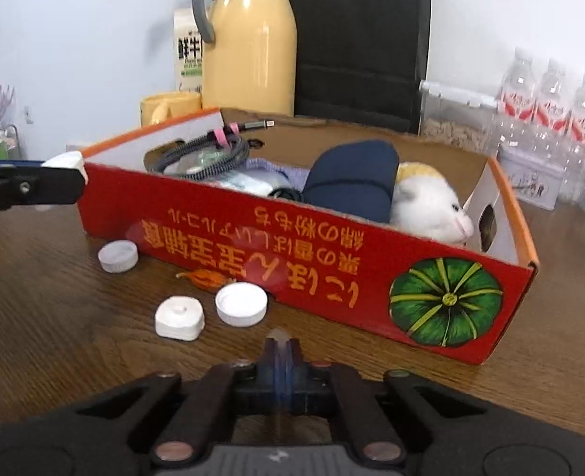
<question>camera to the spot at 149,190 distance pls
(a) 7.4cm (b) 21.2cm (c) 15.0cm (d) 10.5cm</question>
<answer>(b) 21.2cm</answer>
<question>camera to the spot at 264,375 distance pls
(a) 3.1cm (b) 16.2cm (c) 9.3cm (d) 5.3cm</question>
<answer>(c) 9.3cm</answer>
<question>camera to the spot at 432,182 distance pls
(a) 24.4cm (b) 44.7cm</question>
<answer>(a) 24.4cm</answer>
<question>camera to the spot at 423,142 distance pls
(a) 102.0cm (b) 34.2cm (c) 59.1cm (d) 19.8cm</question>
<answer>(b) 34.2cm</answer>
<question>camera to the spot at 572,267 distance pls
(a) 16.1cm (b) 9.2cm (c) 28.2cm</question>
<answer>(c) 28.2cm</answer>
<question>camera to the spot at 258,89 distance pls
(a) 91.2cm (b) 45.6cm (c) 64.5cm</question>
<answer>(b) 45.6cm</answer>
